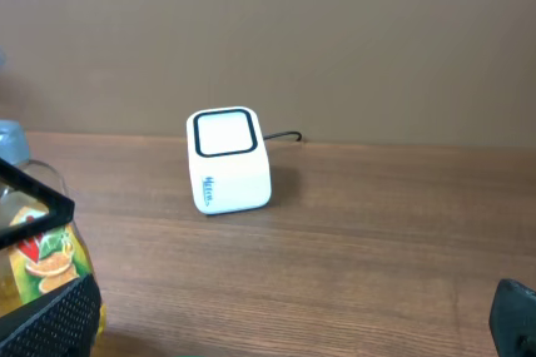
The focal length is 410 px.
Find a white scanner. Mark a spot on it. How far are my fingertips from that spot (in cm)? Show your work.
Where the fingertips would meet: at (294, 298), depth ≈ 9.5 cm
White scanner: at (228, 158), depth ≈ 46.8 cm
Forward = object depth − fingertip depth = 46.8 − 9.5 = 37.3 cm
Right of the fingertips ≈ -7.6 cm
Down from the fingertips ≈ -2.4 cm
Straight-line distance = √(forward² + right² + down²) = √(37.3² + (-7.6)² + (-2.4)²) = 38.1 cm
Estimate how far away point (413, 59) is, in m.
0.575
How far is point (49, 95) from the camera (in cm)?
70.6
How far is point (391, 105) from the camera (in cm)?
61.0
